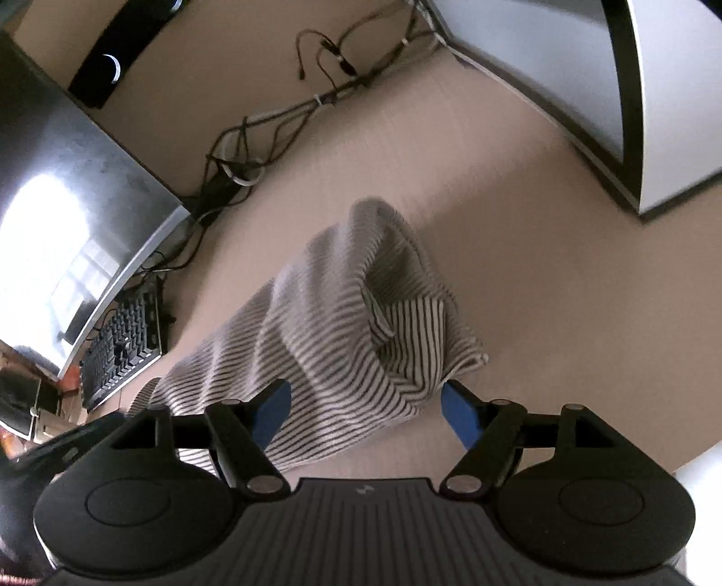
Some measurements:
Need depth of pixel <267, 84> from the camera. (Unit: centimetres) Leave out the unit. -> 41.1
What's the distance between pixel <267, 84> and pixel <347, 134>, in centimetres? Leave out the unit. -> 16.2
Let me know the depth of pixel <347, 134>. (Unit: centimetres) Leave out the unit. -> 39.3
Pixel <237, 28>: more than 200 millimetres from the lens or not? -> yes
